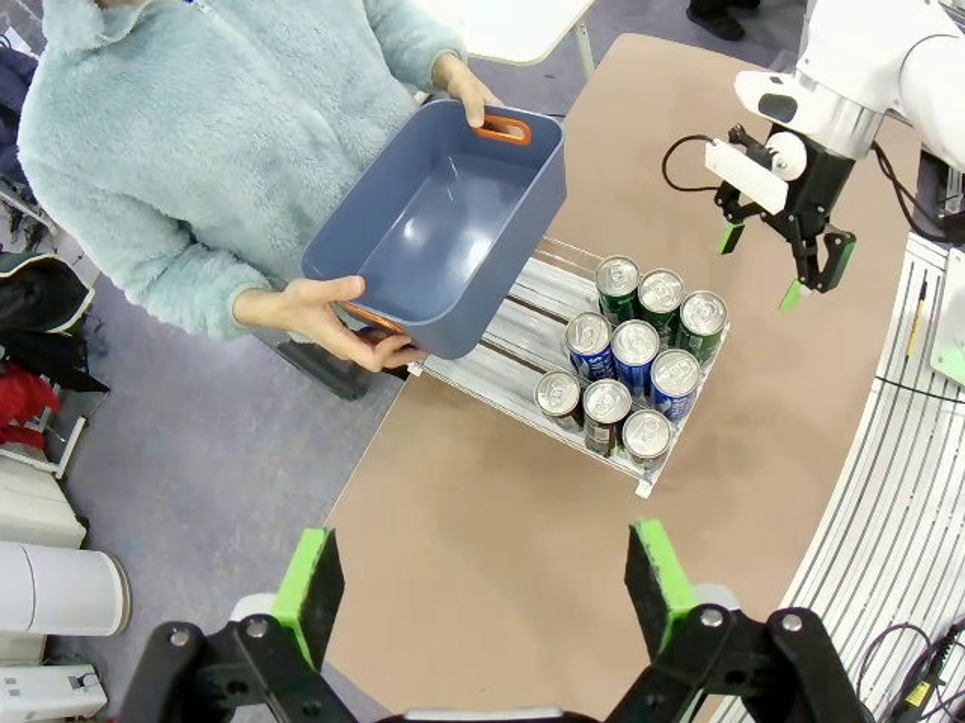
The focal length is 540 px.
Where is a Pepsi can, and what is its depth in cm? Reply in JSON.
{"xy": [588, 332], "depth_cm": 58.4}
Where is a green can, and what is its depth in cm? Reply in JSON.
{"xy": [661, 286], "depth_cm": 57.4}
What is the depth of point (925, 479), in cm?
63.4
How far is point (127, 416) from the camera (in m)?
2.17
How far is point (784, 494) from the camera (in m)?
0.59
